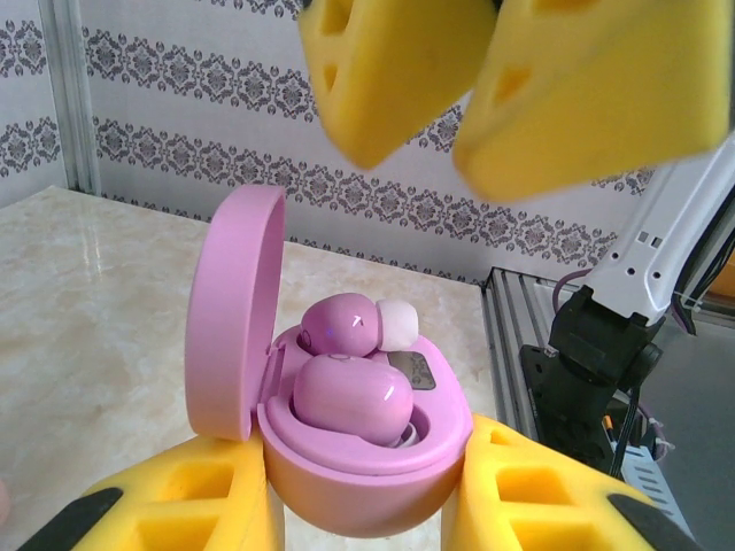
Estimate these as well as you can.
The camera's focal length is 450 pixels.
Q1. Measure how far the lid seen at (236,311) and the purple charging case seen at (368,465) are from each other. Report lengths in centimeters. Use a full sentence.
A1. The purple charging case seen at (368,465) lies at a distance from the lid seen at (236,311) of about 3.1 centimeters.

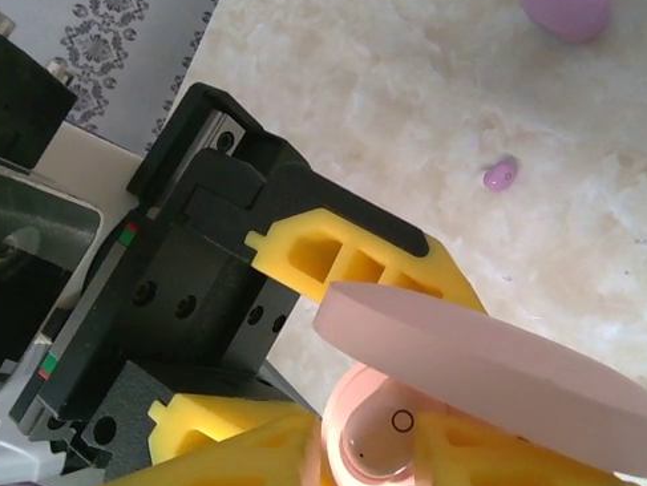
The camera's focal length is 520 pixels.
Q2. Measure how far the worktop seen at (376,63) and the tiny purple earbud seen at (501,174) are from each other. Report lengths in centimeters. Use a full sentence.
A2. The tiny purple earbud seen at (501,174) lies at a distance from the worktop seen at (376,63) of about 15.7 centimeters.

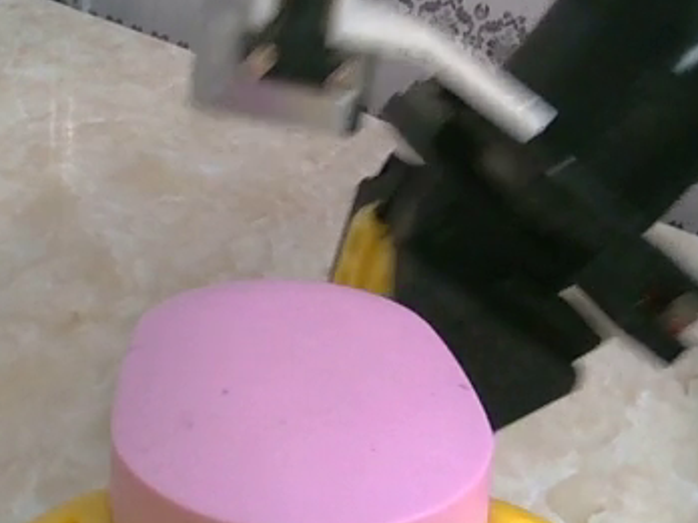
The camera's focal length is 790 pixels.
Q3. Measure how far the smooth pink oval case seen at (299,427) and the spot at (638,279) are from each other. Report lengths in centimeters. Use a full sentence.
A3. The spot at (638,279) lies at a distance from the smooth pink oval case seen at (299,427) of about 11.8 centimeters.

